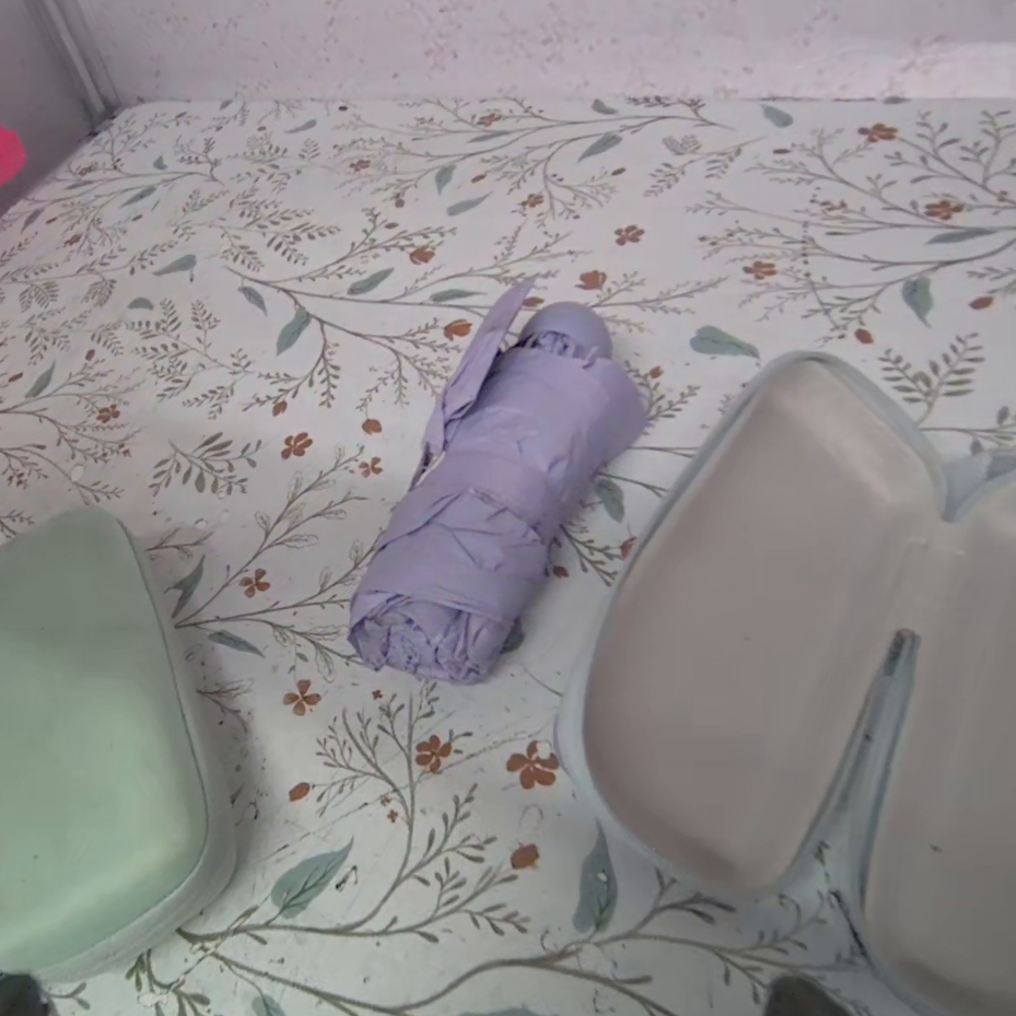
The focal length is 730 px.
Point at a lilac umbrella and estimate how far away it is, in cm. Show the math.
Pixel: (540, 407)
Endpoints: (391, 666), (597, 317)
Apparent size = sqrt((597 - 391)**2 + (666 - 317)**2) = 405 px
True size ~ 16.6 cm
Depth = focal length * true size / apparent size = 730 * 16.6 / 405 = 29.9 cm
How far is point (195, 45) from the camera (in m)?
0.655
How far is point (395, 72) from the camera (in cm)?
59.1
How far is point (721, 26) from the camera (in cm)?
47.1
